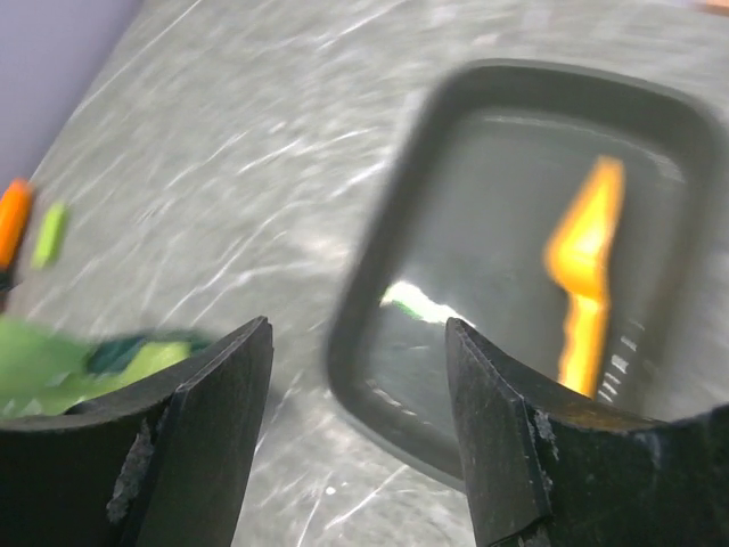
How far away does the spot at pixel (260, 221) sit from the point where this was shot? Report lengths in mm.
roughly 503 mm
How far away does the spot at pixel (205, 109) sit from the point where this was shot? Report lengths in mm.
roughly 566 mm
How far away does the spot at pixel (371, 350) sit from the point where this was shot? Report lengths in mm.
roughly 433 mm
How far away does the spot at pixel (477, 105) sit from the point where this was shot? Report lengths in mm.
roughly 443 mm
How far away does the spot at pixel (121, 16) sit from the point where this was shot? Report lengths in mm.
roughly 671 mm
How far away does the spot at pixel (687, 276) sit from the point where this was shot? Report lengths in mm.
roughly 331 mm
